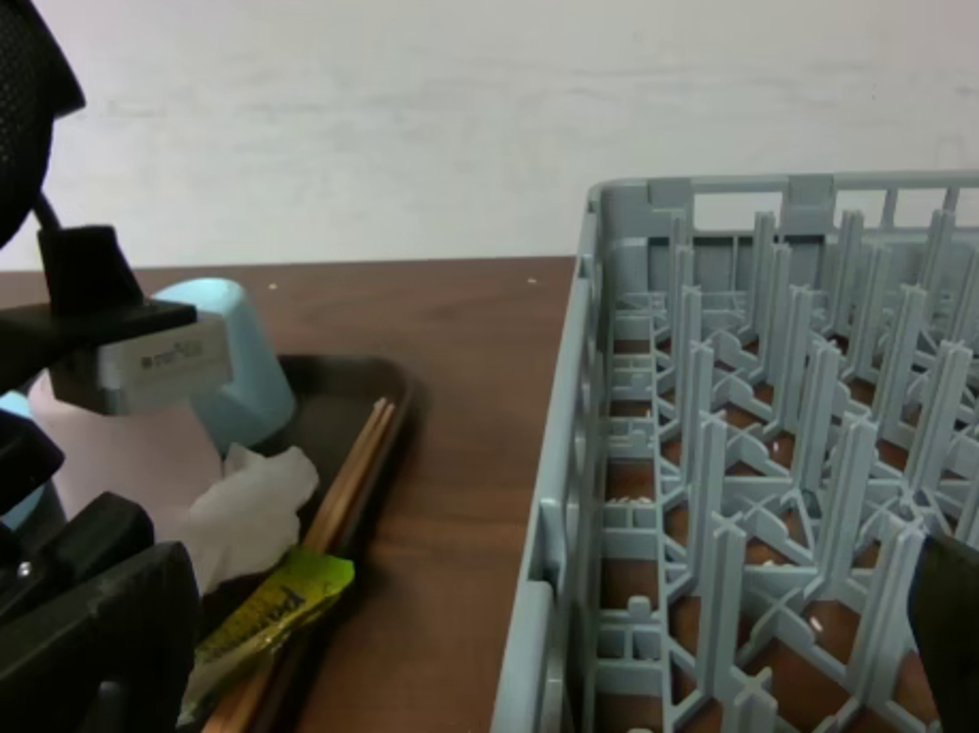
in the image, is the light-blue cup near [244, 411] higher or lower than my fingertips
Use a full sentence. In the image, the light-blue cup near [244, 411] appears higher than the fingertips.
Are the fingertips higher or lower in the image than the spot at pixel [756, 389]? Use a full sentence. The fingertips are lower in the image.
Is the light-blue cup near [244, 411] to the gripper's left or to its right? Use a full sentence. Relative to my fingers, the light-blue cup near [244, 411] is on my left.
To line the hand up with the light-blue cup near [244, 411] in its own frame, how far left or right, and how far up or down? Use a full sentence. To line the gripper up with the light-blue cup near [244, 411] in its own frame, it should move 18.0 centimetres left and 12.6 centimetres down.
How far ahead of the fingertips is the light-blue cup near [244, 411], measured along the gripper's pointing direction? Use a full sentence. The gripper's remaining advance to be level with the light-blue cup near [244, 411] is 26.9 centimetres.
